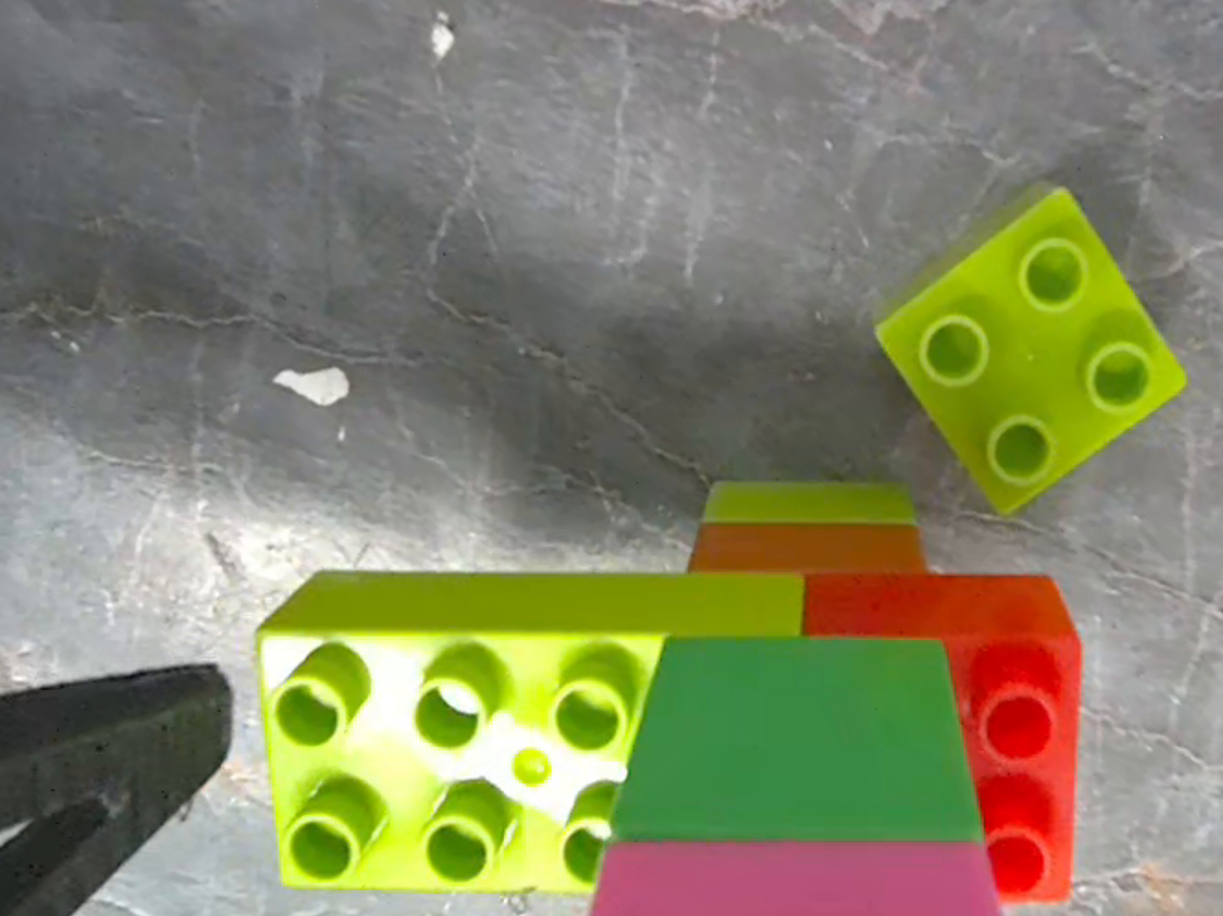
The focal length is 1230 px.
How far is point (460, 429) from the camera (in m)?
0.20
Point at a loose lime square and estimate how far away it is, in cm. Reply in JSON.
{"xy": [1028, 348], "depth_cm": 16.9}
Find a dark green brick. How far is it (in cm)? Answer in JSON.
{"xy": [799, 738], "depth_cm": 11.7}
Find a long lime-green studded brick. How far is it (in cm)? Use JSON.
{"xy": [453, 756], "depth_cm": 14.2}
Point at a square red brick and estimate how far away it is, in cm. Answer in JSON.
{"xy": [1019, 710], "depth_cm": 14.5}
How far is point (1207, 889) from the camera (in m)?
0.21
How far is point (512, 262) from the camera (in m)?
0.19
